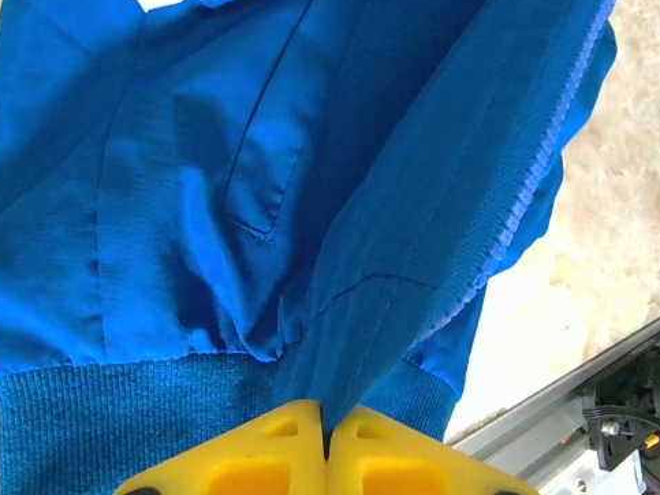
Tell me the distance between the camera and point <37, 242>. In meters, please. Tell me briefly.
Point <37, 242> sits 0.174 m from the camera.

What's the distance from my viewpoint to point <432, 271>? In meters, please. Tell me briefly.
Point <432, 271> has a depth from the camera of 0.097 m.

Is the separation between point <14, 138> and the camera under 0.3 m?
yep

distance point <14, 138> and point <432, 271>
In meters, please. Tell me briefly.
The 3D distance between point <14, 138> and point <432, 271> comes to 0.158 m.

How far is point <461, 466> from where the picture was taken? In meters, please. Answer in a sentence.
The distance between the camera and point <461, 466> comes out to 0.071 m.

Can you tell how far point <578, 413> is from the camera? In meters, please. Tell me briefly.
From the lens, point <578, 413> is about 0.403 m away.

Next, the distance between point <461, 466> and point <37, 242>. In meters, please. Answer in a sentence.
Measured point to point, point <461, 466> and point <37, 242> are 0.157 m apart.

